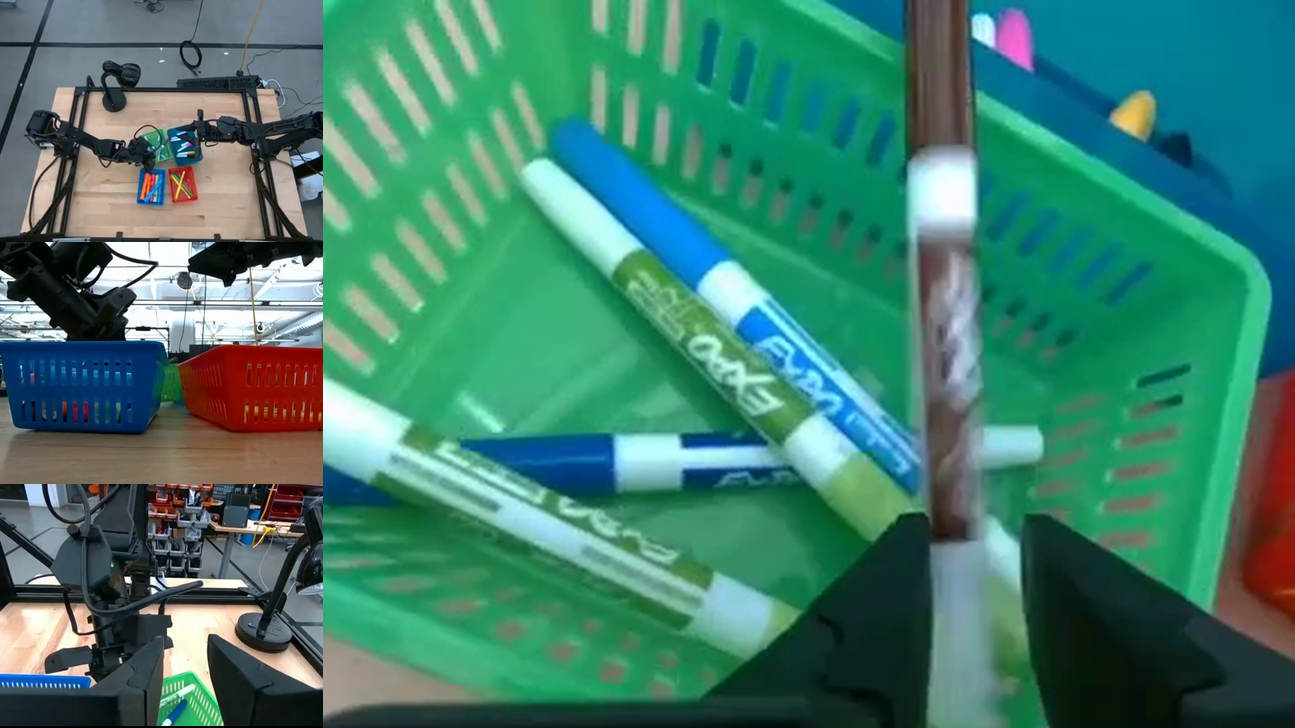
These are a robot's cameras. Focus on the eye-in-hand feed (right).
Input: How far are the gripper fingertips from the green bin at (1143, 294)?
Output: Approximately 2.7 inches
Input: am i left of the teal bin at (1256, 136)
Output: Yes
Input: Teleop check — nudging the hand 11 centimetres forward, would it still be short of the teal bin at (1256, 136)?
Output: Yes
